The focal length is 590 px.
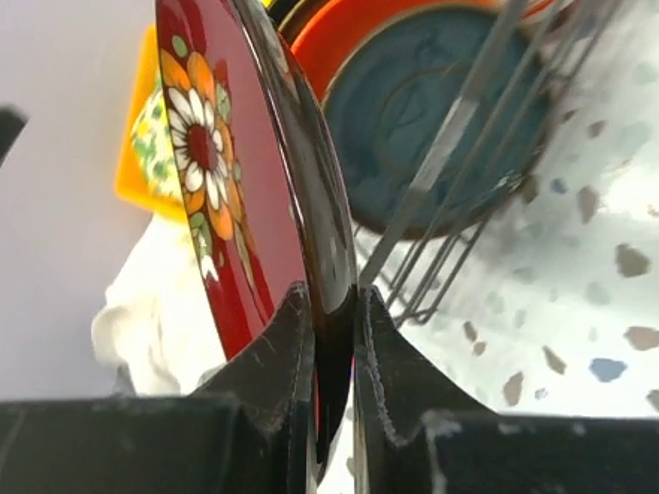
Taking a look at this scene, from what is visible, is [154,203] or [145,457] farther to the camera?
[154,203]

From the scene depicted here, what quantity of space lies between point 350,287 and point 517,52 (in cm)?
22.6

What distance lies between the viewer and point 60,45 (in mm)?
773

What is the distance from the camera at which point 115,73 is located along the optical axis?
0.819m

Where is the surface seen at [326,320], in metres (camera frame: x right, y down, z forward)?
(-0.001, 0.014, 0.116)

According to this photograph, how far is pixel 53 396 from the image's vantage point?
86.6cm

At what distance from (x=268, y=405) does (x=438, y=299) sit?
329mm

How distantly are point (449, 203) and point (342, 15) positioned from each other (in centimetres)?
12.0

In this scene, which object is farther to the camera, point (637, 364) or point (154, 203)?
point (154, 203)

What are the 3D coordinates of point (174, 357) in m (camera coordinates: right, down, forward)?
(-0.181, 0.129, 0.696)

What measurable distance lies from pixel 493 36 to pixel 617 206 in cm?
12.7

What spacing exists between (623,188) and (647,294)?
0.186 ft

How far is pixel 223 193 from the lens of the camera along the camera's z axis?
0.692 feet

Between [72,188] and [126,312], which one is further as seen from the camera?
[72,188]

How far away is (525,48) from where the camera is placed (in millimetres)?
296

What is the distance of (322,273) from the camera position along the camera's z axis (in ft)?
0.373

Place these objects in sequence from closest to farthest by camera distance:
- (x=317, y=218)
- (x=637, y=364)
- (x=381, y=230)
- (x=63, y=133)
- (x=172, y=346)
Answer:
(x=317, y=218)
(x=637, y=364)
(x=381, y=230)
(x=172, y=346)
(x=63, y=133)

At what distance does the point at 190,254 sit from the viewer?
2.076 ft

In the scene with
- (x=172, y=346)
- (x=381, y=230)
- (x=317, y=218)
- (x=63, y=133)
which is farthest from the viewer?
(x=63, y=133)

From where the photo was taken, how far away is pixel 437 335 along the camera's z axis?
0.398 m

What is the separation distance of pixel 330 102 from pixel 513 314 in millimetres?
167

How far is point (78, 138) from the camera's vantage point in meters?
0.811

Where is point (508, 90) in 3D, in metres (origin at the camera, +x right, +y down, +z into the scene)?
(0.086, -0.075, 0.276)
